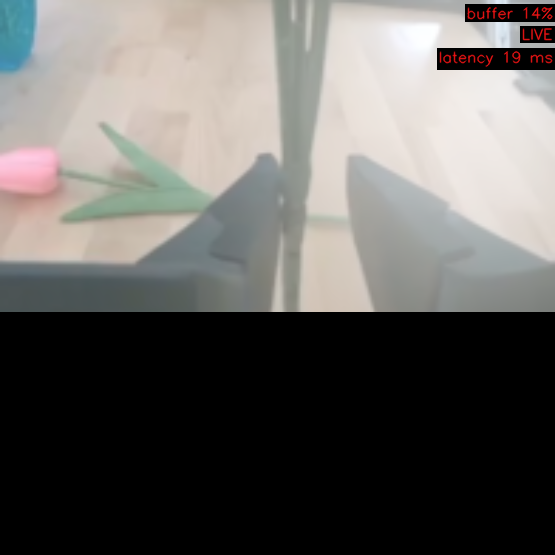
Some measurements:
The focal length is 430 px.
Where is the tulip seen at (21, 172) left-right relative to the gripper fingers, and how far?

169 millimetres left

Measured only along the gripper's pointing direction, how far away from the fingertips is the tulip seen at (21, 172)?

137 millimetres

